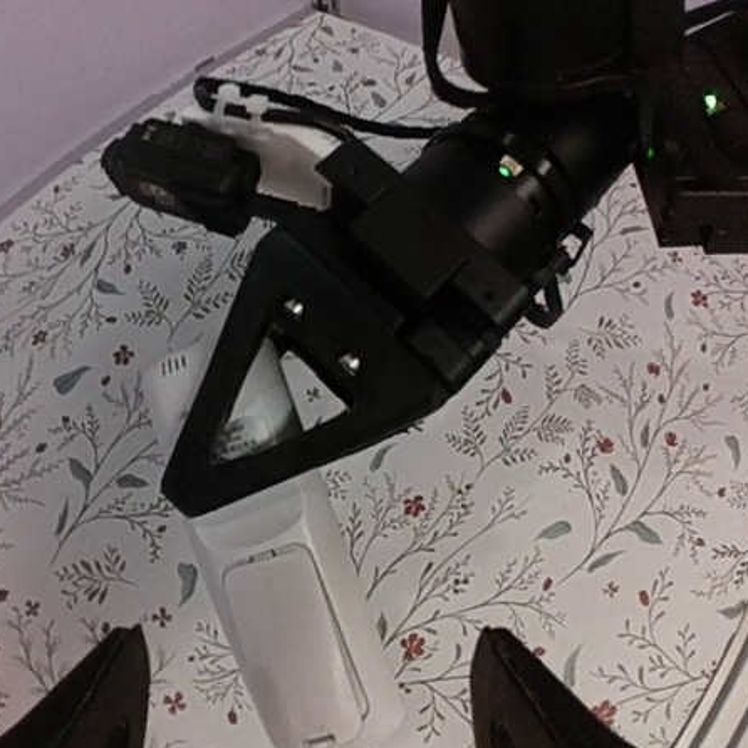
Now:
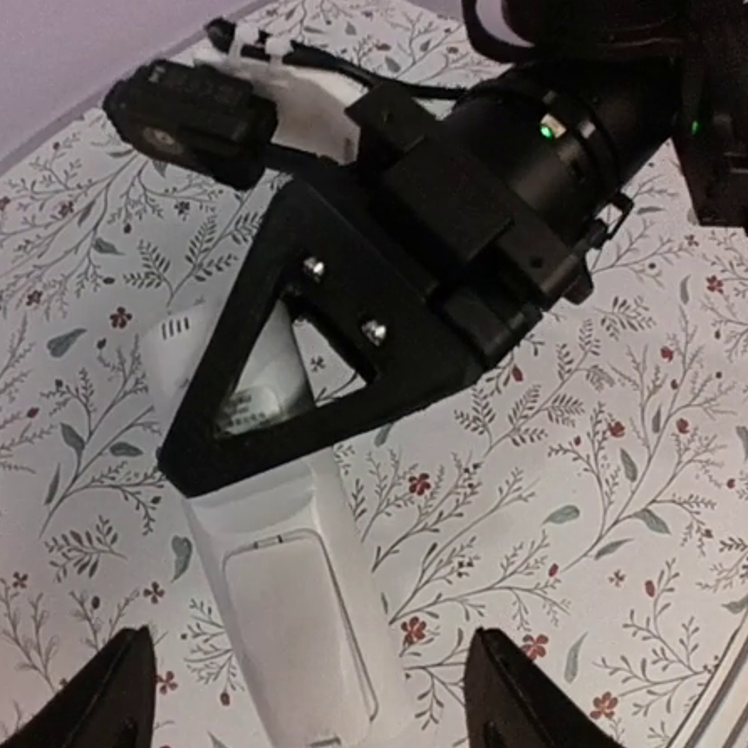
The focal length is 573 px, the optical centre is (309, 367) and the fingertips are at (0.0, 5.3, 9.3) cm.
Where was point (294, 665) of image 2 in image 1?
[289, 668]
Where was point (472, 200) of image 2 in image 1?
[430, 243]
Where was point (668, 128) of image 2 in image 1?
[627, 156]
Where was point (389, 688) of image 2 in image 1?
[380, 690]
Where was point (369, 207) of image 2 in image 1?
[340, 253]
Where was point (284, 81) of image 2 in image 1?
[264, 136]
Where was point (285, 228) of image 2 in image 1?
[267, 275]
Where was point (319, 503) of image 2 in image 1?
[308, 520]
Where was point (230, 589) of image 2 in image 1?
[229, 601]
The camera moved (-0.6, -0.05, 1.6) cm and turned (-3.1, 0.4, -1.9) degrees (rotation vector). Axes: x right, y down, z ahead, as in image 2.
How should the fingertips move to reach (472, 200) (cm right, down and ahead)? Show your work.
Same point in image 1: (430, 243)
Lens distortion: too large to triangulate
Depth: about 11.4 cm
Right of the camera: about 3.4 cm
Down from the camera: about -3.5 cm
Offset = (right, down, depth) - fingertips = (3.4, -3.5, 11.4) - (0.0, 5.3, 9.3) = (3.4, -8.8, 2.1) cm
Between the fingers? no
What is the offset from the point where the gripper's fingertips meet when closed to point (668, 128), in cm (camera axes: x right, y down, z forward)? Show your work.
Same point in image 1: (627, 156)
Lens distortion: too large to triangulate
Depth: about 15.3 cm
Right of the camera: about 11.9 cm
Down from the camera: about -7.9 cm
Offset = (right, down, depth) - fingertips = (11.9, -7.9, 15.3) - (0.0, 5.3, 9.3) = (11.9, -13.2, 6.0) cm
Between the fingers? no
